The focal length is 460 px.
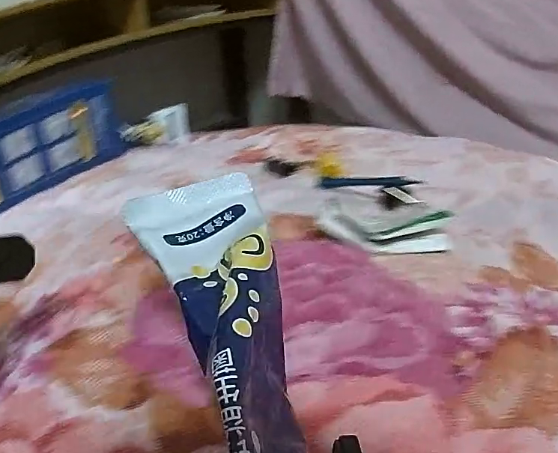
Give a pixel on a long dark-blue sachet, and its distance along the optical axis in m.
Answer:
(234,311), 0.096 m

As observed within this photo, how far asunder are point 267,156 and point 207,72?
1245mm

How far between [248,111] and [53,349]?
151.2 cm

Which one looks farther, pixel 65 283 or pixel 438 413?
pixel 65 283

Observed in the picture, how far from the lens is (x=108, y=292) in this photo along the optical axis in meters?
0.199

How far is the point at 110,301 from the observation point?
192 mm

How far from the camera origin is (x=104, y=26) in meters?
0.994

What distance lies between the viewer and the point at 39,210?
307 millimetres

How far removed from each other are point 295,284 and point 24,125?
0.864 ft

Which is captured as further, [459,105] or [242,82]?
[242,82]

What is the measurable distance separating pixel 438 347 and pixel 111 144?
32.2cm

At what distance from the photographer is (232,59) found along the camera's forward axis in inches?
59.93

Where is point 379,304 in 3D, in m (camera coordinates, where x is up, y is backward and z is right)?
(-0.031, -0.181, 0.040)

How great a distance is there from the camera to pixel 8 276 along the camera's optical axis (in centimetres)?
13.5

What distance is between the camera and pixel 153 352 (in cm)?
15.9

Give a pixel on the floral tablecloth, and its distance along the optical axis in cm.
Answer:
(481, 371), 14.6 cm

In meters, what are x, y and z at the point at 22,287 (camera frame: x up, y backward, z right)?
(-0.026, -0.220, -0.138)

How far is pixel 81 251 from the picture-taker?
0.240 meters

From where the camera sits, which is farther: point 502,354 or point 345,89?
point 345,89
